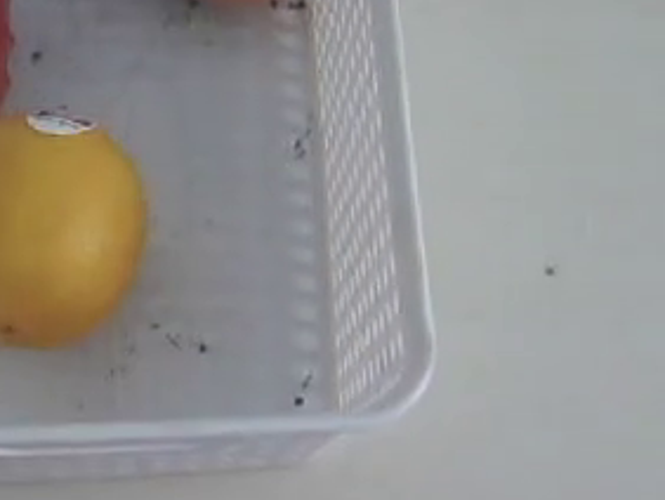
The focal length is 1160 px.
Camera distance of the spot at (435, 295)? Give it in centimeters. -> The depth is 35.8 centimeters.
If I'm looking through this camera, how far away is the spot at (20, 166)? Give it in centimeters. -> 29.1 centimeters or so.
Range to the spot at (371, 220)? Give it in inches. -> Maybe 11.7 inches.
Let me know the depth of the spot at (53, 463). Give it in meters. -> Its depth is about 0.290 meters.
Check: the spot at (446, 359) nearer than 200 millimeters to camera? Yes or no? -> No
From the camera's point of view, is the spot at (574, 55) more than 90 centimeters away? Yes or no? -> No
